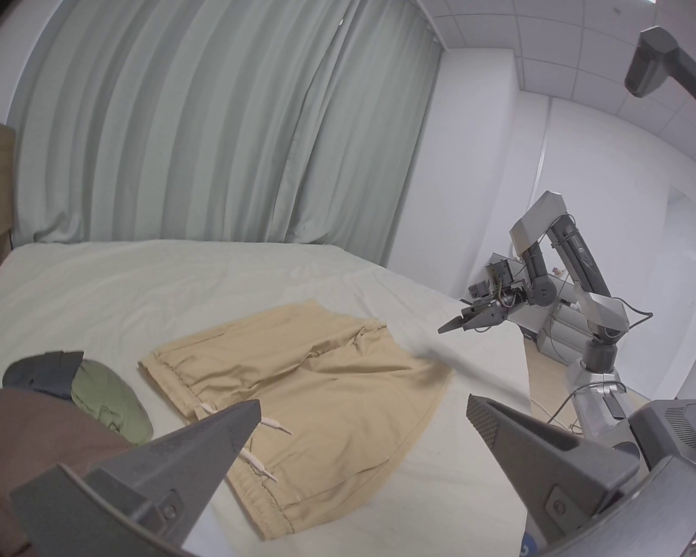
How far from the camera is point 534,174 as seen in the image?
1.923m

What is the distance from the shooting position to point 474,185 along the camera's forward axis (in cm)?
189.6

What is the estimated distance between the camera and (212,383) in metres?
0.252

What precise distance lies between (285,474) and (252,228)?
1.338 m

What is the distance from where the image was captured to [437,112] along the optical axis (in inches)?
76.02

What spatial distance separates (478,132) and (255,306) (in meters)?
2.476

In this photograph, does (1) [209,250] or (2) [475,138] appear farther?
(2) [475,138]

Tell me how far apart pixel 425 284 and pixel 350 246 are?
0.895m

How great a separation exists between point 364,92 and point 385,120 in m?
0.351

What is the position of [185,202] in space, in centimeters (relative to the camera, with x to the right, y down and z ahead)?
(-79.7, -38.1, 93.0)

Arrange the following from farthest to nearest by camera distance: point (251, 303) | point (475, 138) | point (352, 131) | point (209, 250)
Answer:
point (475, 138) > point (352, 131) > point (209, 250) > point (251, 303)

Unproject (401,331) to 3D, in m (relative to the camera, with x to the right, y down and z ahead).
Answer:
(0.154, 0.152, 0.620)

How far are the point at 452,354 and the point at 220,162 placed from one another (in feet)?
4.290

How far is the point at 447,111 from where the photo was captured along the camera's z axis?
1.879m

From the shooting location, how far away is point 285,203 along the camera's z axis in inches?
52.88

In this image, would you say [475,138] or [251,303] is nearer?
[251,303]

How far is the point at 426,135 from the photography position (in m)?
2.037

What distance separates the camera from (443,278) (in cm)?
216.6

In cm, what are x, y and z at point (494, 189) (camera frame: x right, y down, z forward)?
(155.8, -98.3, 202.7)

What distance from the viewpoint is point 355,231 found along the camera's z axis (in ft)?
6.597

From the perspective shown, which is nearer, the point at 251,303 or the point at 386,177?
the point at 251,303

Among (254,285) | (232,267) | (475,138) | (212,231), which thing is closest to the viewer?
(254,285)

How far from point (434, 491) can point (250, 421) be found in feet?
0.941
